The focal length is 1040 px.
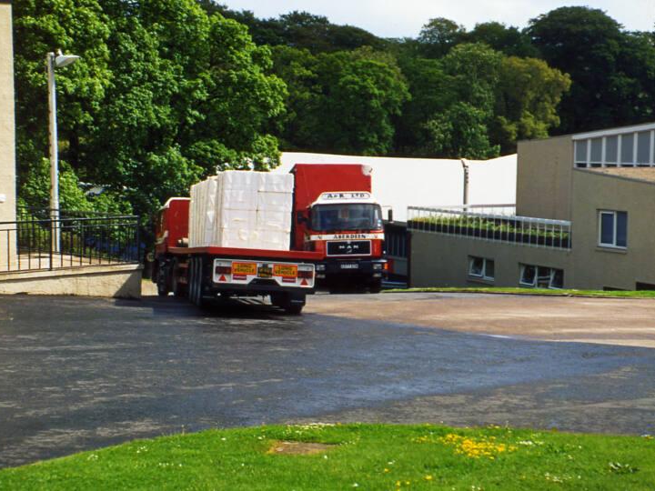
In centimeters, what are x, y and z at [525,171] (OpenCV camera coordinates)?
(1026, -384, 5387)

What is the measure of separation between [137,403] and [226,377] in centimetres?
204

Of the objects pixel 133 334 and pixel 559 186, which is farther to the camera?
pixel 559 186

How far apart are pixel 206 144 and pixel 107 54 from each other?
714 centimetres

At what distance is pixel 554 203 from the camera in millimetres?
51513

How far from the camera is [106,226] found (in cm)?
2446

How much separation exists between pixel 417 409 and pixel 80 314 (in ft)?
32.4

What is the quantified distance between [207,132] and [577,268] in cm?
1734

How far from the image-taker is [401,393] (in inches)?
533

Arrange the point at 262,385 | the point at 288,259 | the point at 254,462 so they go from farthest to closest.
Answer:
the point at 288,259 > the point at 262,385 > the point at 254,462

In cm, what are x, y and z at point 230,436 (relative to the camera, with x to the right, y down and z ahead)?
(-97, 192, 1045)

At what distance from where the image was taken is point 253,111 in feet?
153

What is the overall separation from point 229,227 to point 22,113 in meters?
18.6

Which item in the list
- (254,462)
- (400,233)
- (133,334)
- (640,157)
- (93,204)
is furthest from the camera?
(400,233)

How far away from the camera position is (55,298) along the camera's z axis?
22.4 meters

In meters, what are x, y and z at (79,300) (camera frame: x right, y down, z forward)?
(-5.37, 1.19, 22.63)

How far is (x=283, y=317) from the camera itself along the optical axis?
2236 centimetres

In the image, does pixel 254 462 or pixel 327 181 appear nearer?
pixel 254 462

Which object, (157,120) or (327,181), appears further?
(157,120)

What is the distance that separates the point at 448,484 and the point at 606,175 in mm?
35424

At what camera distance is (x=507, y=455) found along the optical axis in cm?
971

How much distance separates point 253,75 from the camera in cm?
4605

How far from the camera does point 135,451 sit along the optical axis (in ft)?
32.2
